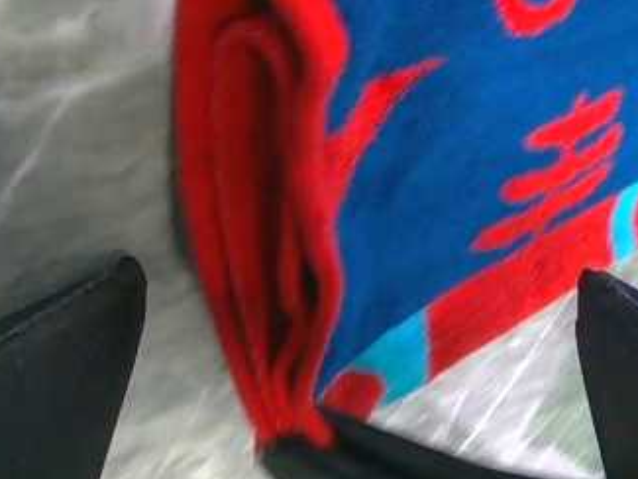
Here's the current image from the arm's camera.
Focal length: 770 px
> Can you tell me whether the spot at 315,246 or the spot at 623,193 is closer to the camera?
The closer one is the spot at 315,246.
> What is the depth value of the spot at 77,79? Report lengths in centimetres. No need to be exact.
Its depth is about 13 cm.
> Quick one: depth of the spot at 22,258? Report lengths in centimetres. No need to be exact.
About 14 cm.
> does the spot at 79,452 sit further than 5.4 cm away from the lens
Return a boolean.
true
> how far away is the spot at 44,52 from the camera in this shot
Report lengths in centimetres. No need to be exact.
It's about 12 cm away.
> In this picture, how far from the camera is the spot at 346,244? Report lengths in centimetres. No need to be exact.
It's roughly 17 cm from the lens.
